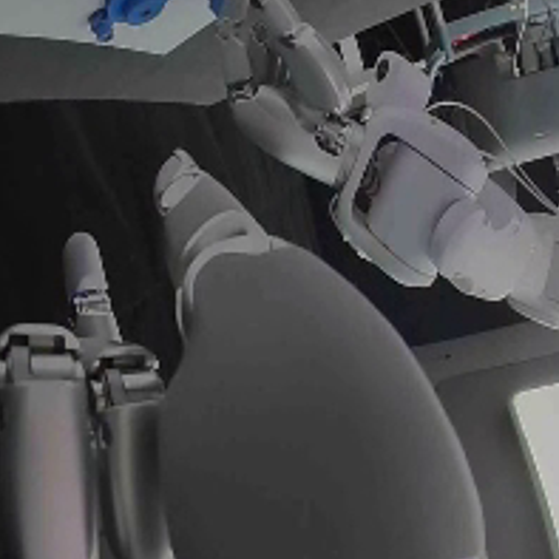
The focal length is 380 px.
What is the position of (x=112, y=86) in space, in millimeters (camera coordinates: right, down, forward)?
(-218, -216, 461)

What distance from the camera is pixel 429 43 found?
1311mm

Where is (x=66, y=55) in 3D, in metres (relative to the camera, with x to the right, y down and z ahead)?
(-0.206, -0.189, 0.322)

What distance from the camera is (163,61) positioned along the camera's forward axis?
47.0 cm

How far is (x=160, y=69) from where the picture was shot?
0.493 m

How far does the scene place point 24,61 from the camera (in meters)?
0.283

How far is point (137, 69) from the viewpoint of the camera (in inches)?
17.94

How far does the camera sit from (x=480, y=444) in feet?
6.362

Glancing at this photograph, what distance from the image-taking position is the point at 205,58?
533mm

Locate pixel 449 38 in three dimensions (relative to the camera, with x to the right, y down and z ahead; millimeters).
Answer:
(616, -651, 1195)

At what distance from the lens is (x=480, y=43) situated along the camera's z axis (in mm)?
1335

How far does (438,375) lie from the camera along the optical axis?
8.475ft
